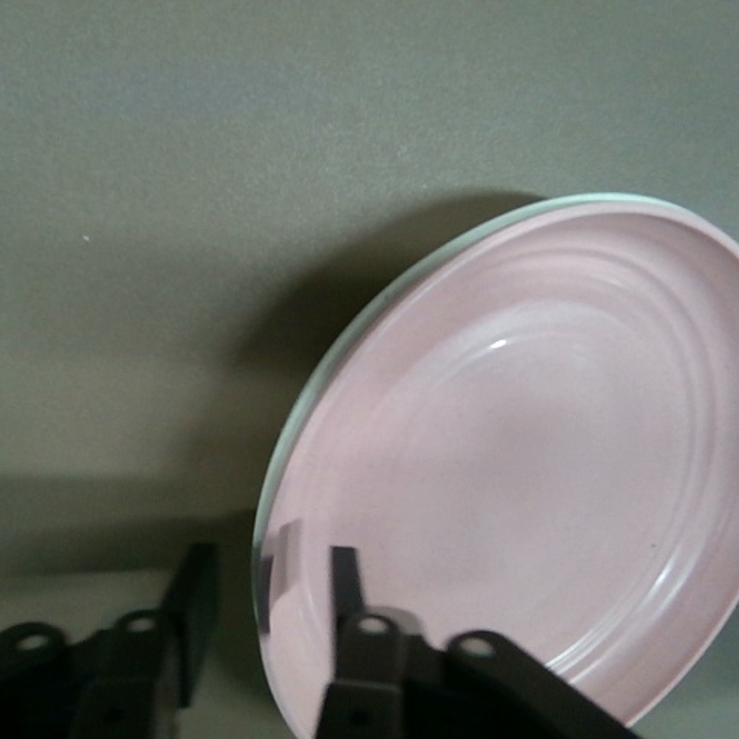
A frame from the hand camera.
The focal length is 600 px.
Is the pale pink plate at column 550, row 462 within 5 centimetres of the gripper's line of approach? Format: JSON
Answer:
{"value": false}
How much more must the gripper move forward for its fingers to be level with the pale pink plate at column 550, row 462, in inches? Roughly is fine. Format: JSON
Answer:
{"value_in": 1}
